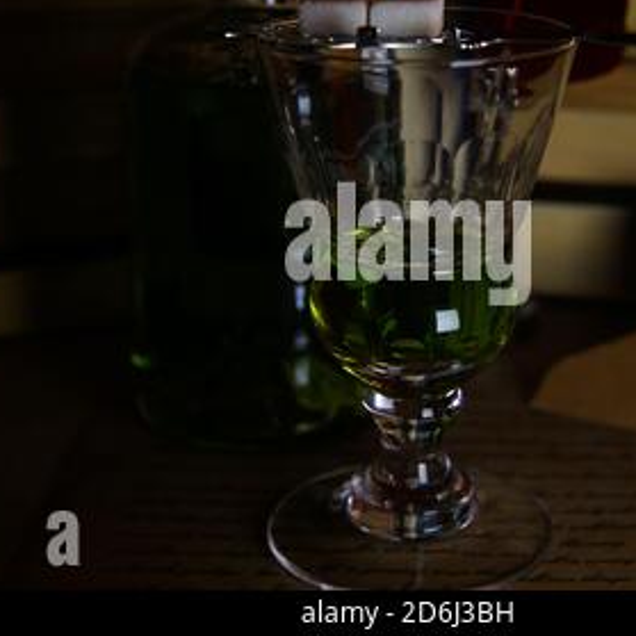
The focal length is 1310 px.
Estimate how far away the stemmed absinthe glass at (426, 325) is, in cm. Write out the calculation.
Edges: (447, 8), (447, 587)
Actual size ≈ 20.1 cm
Size in the image = 587 - 8 = 579 px
Depth = focal length · actual size / size in the image = 1310 · 20.1 / 579 = 45.5 cm
